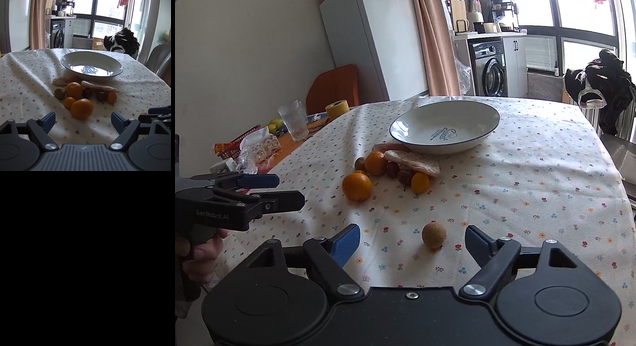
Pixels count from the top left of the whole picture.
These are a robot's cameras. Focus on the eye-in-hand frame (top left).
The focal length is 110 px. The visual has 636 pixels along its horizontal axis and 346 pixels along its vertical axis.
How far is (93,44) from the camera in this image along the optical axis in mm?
2487

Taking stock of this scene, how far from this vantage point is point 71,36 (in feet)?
8.400

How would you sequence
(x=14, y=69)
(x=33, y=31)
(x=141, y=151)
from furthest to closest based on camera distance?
(x=33, y=31) > (x=14, y=69) > (x=141, y=151)

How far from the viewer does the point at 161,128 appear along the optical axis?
75 mm

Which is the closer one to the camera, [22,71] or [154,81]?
[22,71]

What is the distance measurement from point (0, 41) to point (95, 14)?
2.388 meters

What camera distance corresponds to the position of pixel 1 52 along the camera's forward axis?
0.815 metres

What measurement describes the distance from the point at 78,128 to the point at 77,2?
309.6 cm

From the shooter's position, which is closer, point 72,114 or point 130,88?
point 72,114

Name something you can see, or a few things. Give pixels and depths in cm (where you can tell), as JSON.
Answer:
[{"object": "white bowl", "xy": [69, 67]}, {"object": "large orange", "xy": [82, 109], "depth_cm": 19.9}]

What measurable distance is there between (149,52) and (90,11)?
201.9 cm

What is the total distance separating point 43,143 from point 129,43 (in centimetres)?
134.6

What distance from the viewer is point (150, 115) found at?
0.176 metres

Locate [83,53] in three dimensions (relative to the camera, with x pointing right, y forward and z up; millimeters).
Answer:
(-6, 439, 130)

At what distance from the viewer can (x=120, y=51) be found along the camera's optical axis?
124.6 cm

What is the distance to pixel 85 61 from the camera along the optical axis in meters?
0.427

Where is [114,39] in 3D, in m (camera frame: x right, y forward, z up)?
(0.351, 1.246, 0.560)

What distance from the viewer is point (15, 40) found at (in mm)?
846
